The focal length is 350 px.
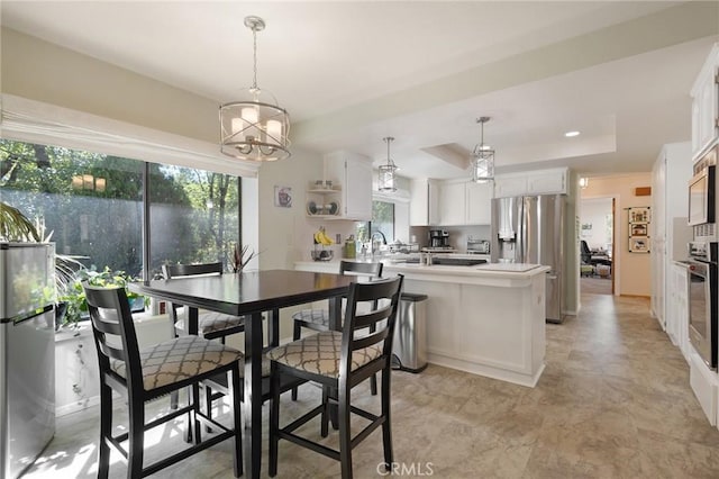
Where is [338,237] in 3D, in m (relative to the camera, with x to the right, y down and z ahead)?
(-0.27, -0.02, 4.54)

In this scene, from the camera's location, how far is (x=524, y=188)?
5.20 metres

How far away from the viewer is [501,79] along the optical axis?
249 centimetres

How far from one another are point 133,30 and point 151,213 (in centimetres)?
140

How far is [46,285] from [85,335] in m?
0.60

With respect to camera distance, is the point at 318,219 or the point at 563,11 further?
the point at 318,219

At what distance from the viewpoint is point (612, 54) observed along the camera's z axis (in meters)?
2.07

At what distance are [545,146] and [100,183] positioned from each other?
489 centimetres

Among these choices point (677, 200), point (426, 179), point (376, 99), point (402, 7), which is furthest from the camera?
point (426, 179)

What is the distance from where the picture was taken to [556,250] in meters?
4.69

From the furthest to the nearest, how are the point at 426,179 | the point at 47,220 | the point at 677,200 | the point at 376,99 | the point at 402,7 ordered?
the point at 426,179
the point at 677,200
the point at 376,99
the point at 47,220
the point at 402,7

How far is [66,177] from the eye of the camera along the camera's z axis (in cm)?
254

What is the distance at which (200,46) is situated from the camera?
234cm

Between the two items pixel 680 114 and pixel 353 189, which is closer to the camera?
pixel 680 114

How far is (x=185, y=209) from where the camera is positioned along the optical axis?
3262 millimetres

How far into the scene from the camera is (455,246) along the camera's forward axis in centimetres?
660

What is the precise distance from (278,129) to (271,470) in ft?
5.86

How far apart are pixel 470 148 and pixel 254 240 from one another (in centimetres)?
329

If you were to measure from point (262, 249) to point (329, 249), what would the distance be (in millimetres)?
961

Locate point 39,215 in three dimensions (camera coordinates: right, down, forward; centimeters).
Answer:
(-219, -17, 240)

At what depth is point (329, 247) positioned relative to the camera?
14.3ft

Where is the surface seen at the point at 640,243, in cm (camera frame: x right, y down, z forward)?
(531, 7, 662)

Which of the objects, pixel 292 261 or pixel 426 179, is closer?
pixel 292 261
